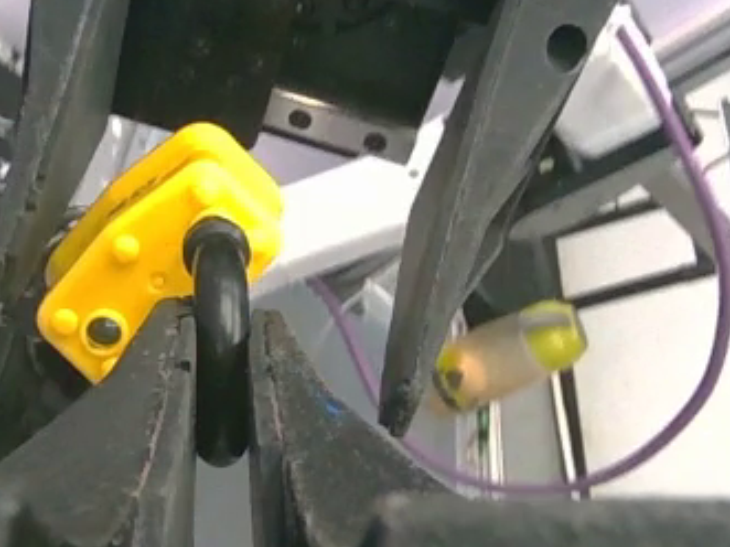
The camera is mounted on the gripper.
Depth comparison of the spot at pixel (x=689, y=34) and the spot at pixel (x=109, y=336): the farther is the spot at pixel (x=689, y=34).
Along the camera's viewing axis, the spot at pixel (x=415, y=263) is 19.1 cm out.
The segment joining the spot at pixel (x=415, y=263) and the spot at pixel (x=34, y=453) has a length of 11.6 cm.
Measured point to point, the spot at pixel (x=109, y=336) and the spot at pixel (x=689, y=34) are 69.4 cm apart.
